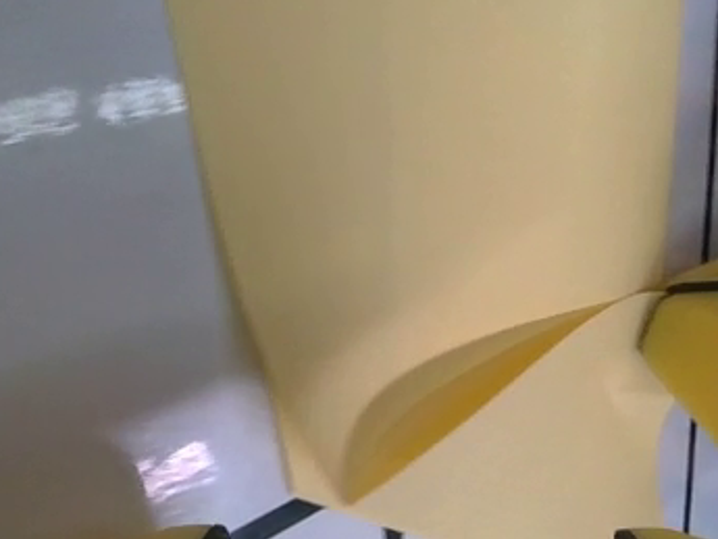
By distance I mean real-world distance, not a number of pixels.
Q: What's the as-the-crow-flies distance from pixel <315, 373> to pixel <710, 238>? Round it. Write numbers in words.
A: Four inches.
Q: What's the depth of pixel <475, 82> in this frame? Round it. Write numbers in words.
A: Five inches.
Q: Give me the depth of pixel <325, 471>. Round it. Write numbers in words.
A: Five inches.
